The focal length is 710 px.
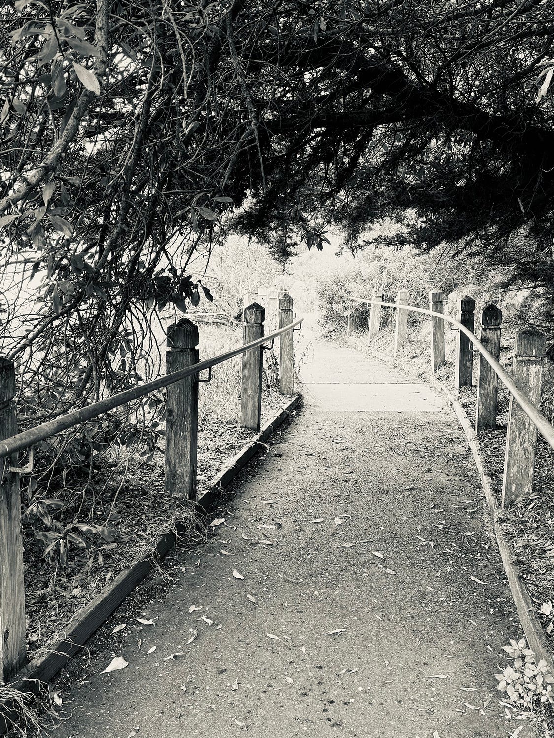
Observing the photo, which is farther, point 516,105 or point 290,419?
point 290,419

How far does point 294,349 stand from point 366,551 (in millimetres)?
11677

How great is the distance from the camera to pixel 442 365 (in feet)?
40.9

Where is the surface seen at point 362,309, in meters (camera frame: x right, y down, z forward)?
(2.52, -1.74, 20.86)

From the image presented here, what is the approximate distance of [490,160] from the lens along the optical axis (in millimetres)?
5196

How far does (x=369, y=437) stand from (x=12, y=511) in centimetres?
542

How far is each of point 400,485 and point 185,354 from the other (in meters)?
2.43

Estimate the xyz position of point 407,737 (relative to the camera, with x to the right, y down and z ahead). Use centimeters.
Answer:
(52, 147, 288)

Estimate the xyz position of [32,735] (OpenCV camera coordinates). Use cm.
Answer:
(-97, 145, 289)

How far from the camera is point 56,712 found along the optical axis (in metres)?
3.04

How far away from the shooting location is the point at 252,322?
7046 millimetres

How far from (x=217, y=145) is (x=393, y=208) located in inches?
106

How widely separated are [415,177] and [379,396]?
213 inches

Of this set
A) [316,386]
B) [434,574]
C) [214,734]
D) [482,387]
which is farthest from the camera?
[316,386]

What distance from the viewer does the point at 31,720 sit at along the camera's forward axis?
9.52 feet

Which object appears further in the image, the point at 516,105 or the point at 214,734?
the point at 516,105

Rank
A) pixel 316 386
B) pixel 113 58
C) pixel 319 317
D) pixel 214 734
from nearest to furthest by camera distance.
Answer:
pixel 214 734, pixel 113 58, pixel 316 386, pixel 319 317

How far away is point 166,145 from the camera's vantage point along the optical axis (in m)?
3.89

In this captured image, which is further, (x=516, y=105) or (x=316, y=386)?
(x=316, y=386)

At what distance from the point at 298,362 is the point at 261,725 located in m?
11.6

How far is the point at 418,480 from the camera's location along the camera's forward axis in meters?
6.36

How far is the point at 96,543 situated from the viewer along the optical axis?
4.41 metres

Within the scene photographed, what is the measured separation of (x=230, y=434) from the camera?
291 inches
